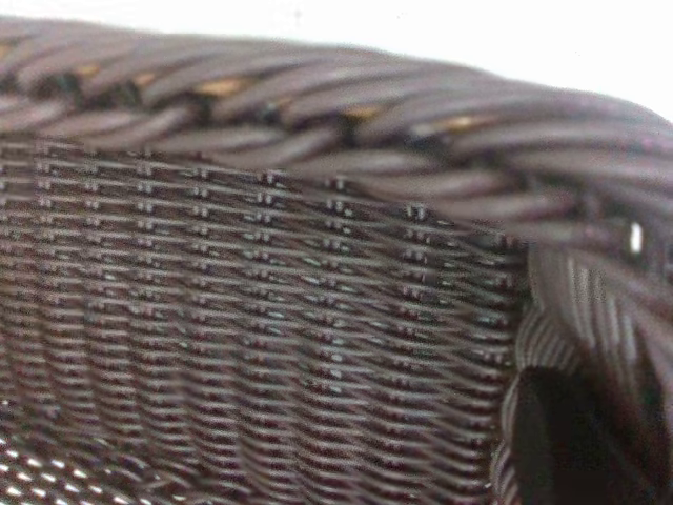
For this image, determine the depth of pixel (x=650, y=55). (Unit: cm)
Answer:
15.4 centimetres
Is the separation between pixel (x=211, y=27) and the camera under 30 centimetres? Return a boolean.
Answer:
true
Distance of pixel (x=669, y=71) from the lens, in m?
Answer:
0.154 metres
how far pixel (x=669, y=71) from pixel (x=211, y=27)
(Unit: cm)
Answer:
12.8 centimetres
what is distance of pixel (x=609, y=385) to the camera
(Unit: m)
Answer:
0.115 metres
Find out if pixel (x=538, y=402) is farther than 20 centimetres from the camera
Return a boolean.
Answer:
false
